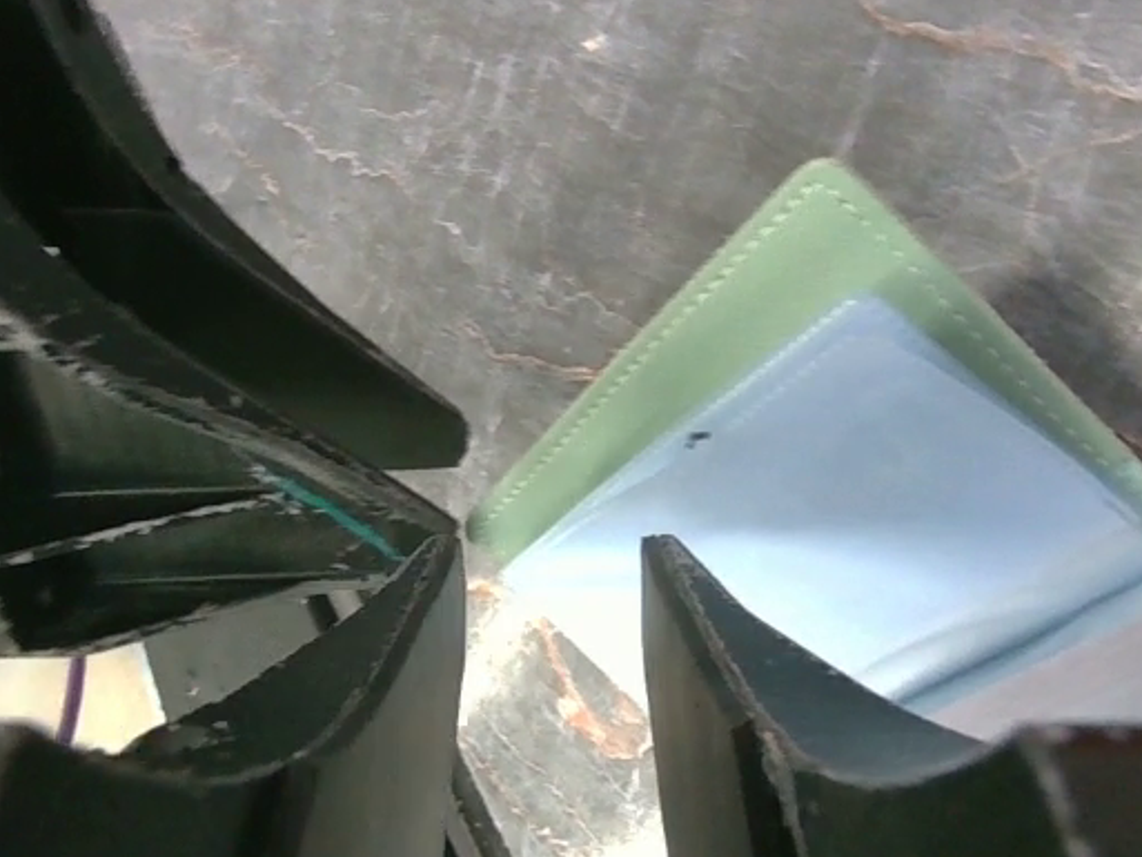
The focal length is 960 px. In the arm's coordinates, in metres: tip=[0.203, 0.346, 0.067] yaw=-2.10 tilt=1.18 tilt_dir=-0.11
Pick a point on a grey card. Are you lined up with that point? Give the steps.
Grey card: pixel (1118, 675)
Where the gripper would land, going straight down: (768, 556)
Offset right in the picture ≈ 0.063 m
Offset up in the picture ≈ -0.018 m
Picture right, in the arm's axes = (cos(yaw), sin(yaw)) = (cos(-2.10), sin(-2.10)) = (-0.505, -0.863)
Picture up, in the arm's axes = (-sin(yaw), cos(yaw)) = (0.863, -0.505)
Move = offset right * picture right + offset up * picture up = 0.063 * (-0.505, -0.863) + (-0.018) * (0.863, -0.505) = (-0.047, -0.045) m
Goal = tip + move = (0.203, 0.346) + (-0.047, -0.045) = (0.156, 0.301) m
Distance to move = sqrt((-0.047)^2 + (-0.045)^2) = 0.065 m
Lined up (within 0.02 m)? 0.065 >= 0.02, so no
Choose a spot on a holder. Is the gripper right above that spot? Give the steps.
Holder: pixel (553, 575)
Where the gripper would land, going straight down: (768, 556)
Offset right in the picture ≈ -0.019 m
Offset up in the picture ≈ -0.003 m
Picture right, in the arm's axes = (cos(yaw), sin(yaw)) = (cos(-2.10), sin(-2.10)) = (-0.505, -0.863)
Picture up, in the arm's axes = (-sin(yaw), cos(yaw)) = (0.863, -0.505)
Move = offset right * picture right + offset up * picture up = -0.019 * (-0.505, -0.863) + (-0.003) * (0.863, -0.505) = (0.007, 0.018) m
Goal = tip + move = (0.203, 0.346) + (0.007, 0.018) = (0.210, 0.364) m
Distance to move = sqrt(0.007^2 + 0.018^2) = 0.019 m
Lined up (within 0.02 m)? 0.019 < 0.02, so yes
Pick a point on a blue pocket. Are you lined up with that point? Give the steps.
Blue pocket: pixel (869, 475)
Where the gripper would land, going straight down: (768, 556)
Offset right in the picture ≈ 0.038 m
Offset up in the picture ≈ 0.012 m
Picture right, in the arm's axes = (cos(yaw), sin(yaw)) = (cos(-2.10), sin(-2.10)) = (-0.505, -0.863)
Picture up, in the arm's axes = (-sin(yaw), cos(yaw)) = (0.863, -0.505)
Move = offset right * picture right + offset up * picture up = 0.038 * (-0.505, -0.863) + 0.012 * (0.863, -0.505) = (-0.009, -0.039) m
Goal = tip + move = (0.203, 0.346) + (-0.009, -0.039) = (0.194, 0.307) m
Distance to move = sqrt((-0.009)^2 + (-0.039)^2) = 0.040 m
Lined up (within 0.02 m)? 0.040 >= 0.02, so no
